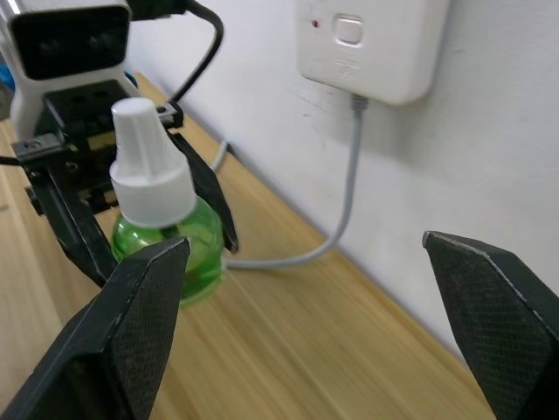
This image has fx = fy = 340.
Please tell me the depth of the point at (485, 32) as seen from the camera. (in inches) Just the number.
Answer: 6.6
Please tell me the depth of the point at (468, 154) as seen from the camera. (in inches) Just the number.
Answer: 8.0
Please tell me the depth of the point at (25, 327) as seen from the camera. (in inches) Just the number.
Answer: 11.6
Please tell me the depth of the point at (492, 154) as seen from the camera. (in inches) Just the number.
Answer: 7.6
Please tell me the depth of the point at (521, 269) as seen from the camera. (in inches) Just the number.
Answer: 2.8
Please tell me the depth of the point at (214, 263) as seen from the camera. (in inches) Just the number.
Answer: 5.6
